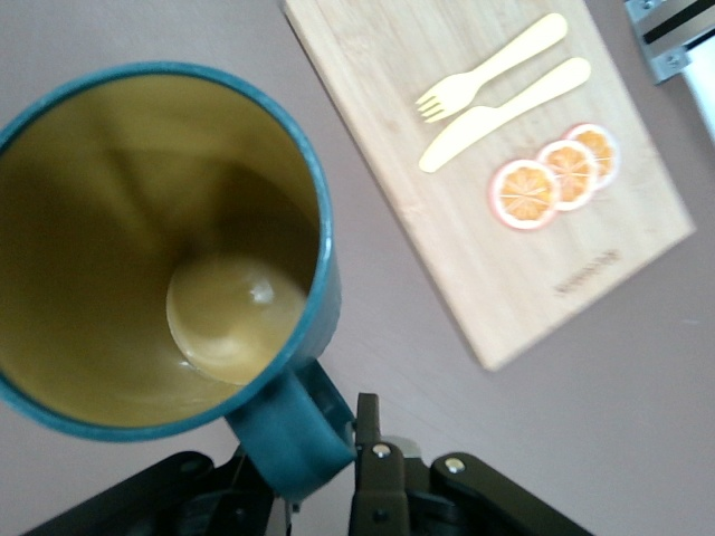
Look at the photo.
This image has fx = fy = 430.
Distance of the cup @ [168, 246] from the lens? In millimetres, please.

Close to 159 millimetres.

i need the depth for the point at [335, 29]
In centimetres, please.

32.4 centimetres or so.

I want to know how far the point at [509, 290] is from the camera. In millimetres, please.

I'd estimate 355 millimetres.

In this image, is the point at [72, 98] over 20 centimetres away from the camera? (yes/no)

No

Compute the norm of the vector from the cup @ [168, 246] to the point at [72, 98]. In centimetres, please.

Estimated: 6.9 centimetres.

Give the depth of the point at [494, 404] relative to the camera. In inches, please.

Roughly 14.4 inches from the viewpoint.

